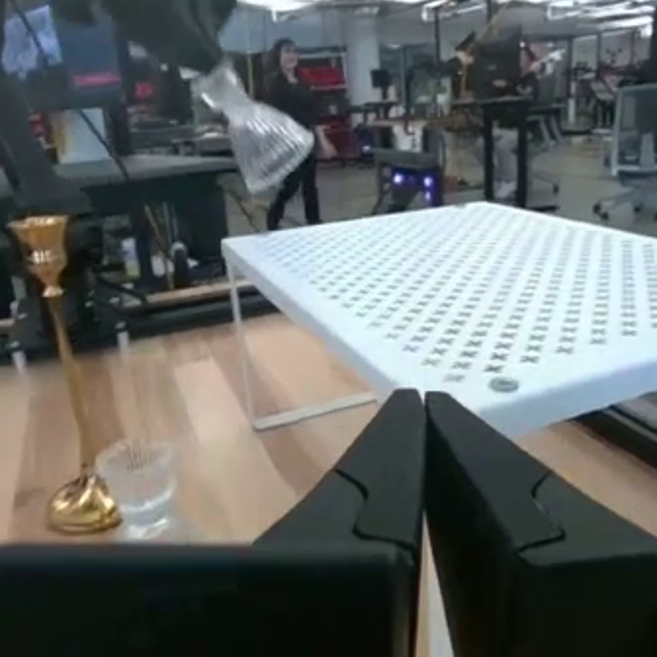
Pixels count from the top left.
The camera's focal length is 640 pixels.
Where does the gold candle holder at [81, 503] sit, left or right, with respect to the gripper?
The gold candle holder at [81, 503]? left.
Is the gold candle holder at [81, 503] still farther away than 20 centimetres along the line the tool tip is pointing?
Yes
